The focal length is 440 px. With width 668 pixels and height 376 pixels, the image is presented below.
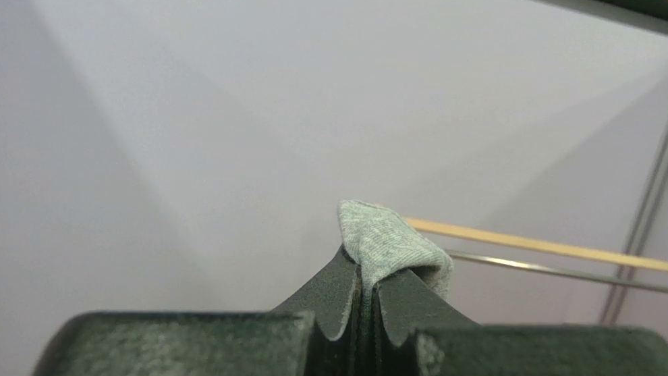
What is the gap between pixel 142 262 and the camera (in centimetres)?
70.4

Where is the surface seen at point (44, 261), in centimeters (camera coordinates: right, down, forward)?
(-41.8, 10.6, 66.9)

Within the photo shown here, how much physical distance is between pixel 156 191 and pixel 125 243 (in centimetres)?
9.5

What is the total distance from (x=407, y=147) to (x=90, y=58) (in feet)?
1.593

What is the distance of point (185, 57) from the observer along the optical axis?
0.622 meters

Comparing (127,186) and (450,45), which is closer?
(127,186)

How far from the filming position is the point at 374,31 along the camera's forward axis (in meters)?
0.677

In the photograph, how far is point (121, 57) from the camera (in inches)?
23.76

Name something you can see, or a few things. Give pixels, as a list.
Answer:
- grey t-shirt [383, 235]

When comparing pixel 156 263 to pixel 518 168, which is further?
pixel 518 168

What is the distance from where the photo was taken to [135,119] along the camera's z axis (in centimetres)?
63.3

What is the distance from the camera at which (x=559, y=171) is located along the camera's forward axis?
0.845 metres

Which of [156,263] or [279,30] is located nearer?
[279,30]

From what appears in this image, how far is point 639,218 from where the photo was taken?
94.3 centimetres

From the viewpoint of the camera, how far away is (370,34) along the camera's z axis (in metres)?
0.676

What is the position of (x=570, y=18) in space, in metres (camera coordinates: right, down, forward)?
(0.427, -0.306, 0.746)

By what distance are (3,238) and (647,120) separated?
115.8 centimetres

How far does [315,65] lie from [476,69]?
283 mm
